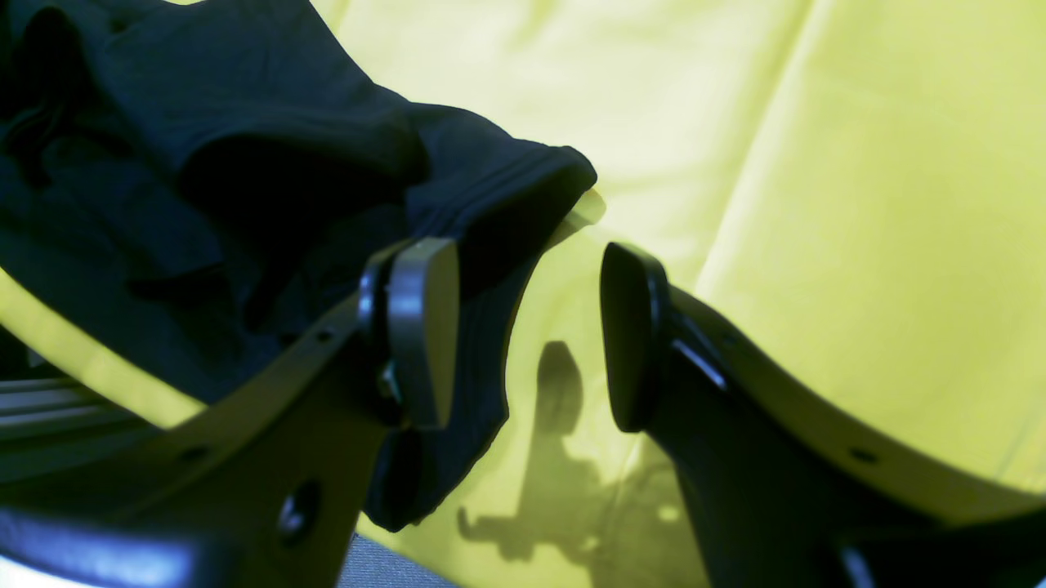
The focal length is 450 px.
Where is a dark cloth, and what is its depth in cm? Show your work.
Pixel: (194, 251)
Endpoints: (161, 378), (344, 51)
Span in pixels = sqrt((344 - 161)^2 + (378 - 51)^2) = 375 px
Physical span ≈ 21.8 cm
Distance = focal length * physical span / span in pixels = 450 * 21.8 / 375 = 26.2 cm
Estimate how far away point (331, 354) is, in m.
0.076
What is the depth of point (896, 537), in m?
0.043
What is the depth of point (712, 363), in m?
0.074
